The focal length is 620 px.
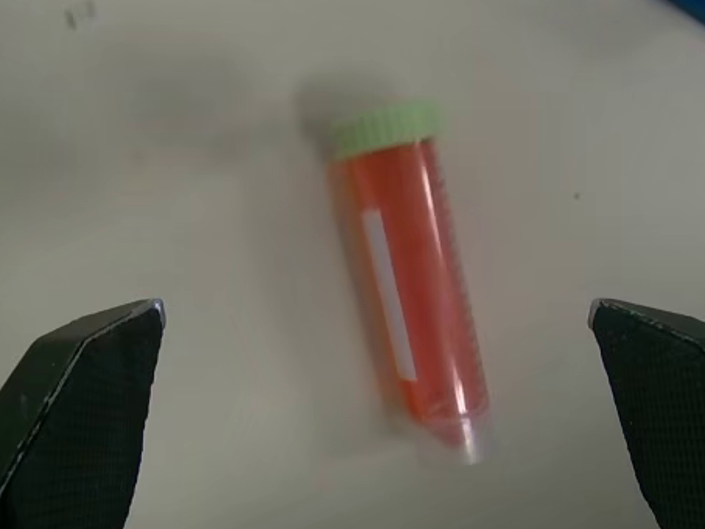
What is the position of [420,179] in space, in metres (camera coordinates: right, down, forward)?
(0.020, -0.026, 0.188)

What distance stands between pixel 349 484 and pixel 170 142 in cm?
12.9

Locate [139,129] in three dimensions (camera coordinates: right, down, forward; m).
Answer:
(-0.067, -0.042, 0.189)

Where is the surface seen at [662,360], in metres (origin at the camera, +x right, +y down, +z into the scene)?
(0.041, 0.013, 0.083)

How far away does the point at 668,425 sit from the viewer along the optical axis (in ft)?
0.267

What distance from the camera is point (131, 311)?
8.9cm

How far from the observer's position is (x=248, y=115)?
0.640ft

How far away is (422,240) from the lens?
0.615ft

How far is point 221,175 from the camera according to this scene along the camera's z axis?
0.639 ft

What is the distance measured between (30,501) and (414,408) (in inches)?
5.79

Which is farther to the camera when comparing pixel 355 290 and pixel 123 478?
pixel 355 290

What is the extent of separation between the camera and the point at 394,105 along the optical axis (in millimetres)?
202

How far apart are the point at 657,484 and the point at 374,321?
0.422ft

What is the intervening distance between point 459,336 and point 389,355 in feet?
0.087

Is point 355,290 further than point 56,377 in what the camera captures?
Yes

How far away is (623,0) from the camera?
219 millimetres

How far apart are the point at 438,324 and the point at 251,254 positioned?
6.3 cm

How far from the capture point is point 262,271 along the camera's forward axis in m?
0.199

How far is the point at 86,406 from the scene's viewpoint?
0.229ft

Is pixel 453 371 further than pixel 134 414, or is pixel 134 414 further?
pixel 453 371

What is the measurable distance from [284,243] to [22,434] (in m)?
0.143
